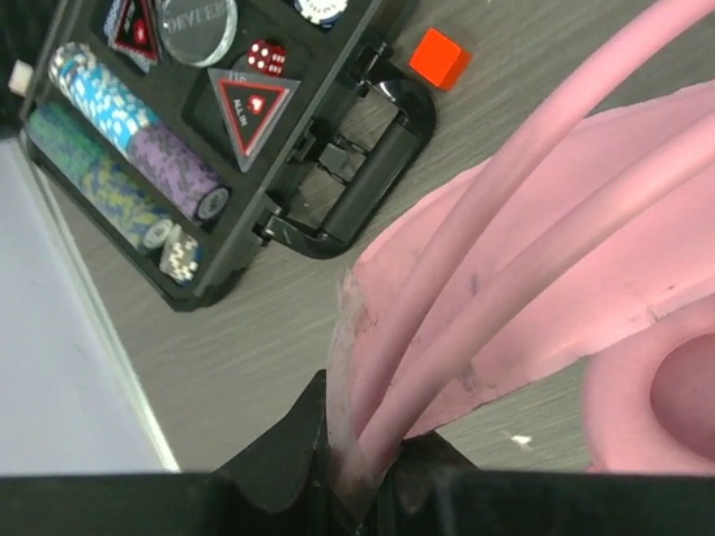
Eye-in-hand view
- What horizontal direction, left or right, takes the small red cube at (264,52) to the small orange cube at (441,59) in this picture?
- Right.
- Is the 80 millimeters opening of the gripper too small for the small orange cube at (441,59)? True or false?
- False.
